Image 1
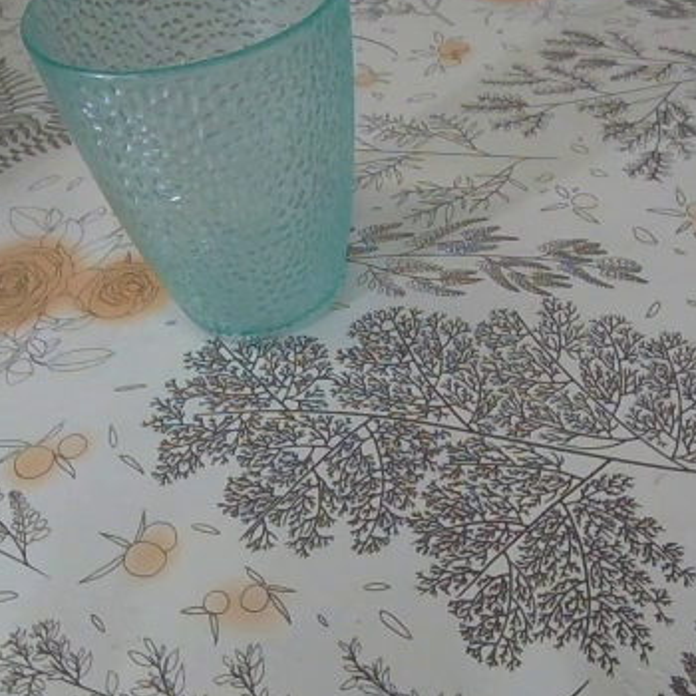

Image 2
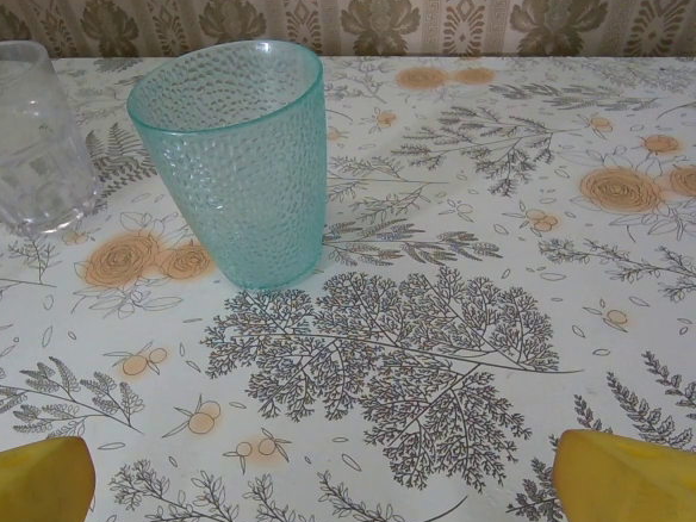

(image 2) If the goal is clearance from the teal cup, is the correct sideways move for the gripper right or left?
right
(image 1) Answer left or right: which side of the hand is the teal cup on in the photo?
left
